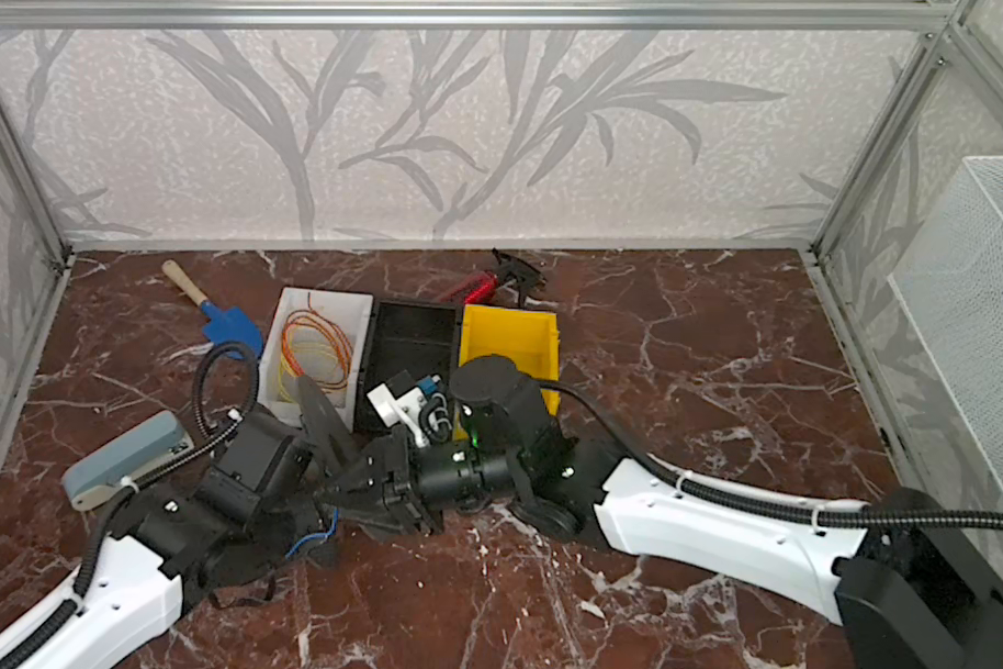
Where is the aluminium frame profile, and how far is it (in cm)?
(851, 14), 96.2 cm
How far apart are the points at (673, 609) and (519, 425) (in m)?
0.404
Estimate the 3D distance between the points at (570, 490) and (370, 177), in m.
0.688
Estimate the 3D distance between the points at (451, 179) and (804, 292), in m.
0.549
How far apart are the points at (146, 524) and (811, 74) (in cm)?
98.6
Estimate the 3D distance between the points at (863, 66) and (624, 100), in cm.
30.3
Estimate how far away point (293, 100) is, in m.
1.087
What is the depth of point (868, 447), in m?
1.024
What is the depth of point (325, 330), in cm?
109.1
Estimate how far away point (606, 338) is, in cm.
113.2
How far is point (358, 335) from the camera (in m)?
1.038
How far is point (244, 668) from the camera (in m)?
0.848
